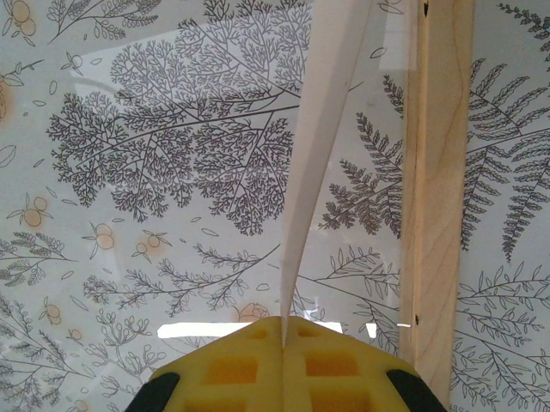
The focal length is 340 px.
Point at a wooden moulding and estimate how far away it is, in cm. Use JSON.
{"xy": [442, 25], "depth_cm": 11.3}
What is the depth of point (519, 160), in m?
0.14
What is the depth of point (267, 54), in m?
0.14
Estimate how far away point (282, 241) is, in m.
0.16
